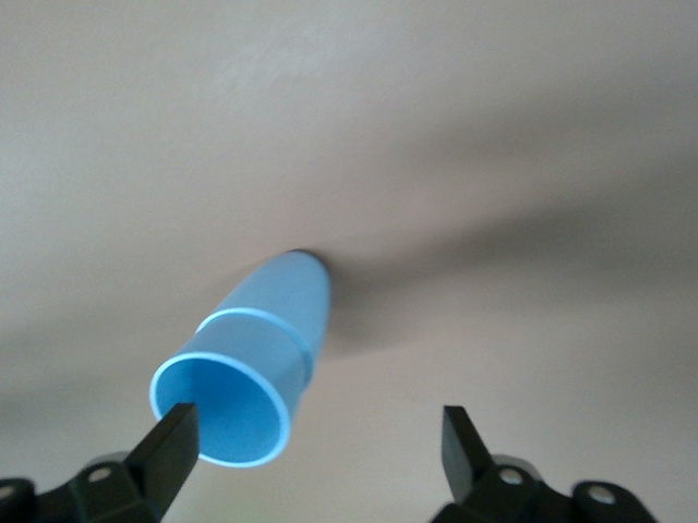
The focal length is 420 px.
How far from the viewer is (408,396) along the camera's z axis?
387 mm

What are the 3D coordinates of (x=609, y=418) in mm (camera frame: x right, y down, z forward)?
(224, 136, 364)

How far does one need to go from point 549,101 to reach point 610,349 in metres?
0.203

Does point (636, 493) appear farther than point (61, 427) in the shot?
No

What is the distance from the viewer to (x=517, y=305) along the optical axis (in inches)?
13.19

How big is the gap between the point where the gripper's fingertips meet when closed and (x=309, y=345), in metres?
0.082

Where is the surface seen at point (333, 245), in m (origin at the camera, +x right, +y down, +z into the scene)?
(-0.015, -0.014, 0.339)

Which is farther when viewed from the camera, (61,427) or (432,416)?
(61,427)

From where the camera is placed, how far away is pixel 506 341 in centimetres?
34.9

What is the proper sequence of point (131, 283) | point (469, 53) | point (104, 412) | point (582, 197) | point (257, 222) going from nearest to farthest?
1. point (469, 53)
2. point (582, 197)
3. point (257, 222)
4. point (131, 283)
5. point (104, 412)

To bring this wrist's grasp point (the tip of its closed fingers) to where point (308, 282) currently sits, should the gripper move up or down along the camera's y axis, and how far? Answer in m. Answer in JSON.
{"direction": "up", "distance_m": 0.046}

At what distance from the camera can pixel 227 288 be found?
14.51 inches

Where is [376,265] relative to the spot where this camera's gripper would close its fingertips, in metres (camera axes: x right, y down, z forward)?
(0.031, -0.058, 0.176)

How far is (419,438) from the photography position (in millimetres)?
405

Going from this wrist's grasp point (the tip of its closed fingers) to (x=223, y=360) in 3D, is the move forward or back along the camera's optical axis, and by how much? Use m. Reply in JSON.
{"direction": "forward", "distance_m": 0.028}

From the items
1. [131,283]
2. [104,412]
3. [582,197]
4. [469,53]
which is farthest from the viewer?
[104,412]

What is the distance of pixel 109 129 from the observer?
328mm

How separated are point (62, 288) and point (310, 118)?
292 millimetres

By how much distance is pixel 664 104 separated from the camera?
0.871 feet

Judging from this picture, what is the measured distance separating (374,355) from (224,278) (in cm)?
14.8

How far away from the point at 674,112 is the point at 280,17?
0.262m

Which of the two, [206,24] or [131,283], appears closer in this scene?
[206,24]

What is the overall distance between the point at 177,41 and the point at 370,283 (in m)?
0.228

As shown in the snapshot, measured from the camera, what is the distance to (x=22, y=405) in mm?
473

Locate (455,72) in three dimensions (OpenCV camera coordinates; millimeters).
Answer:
(68, -126, 277)

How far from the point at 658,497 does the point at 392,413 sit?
25.8cm

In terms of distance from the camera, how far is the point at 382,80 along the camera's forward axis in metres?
0.285
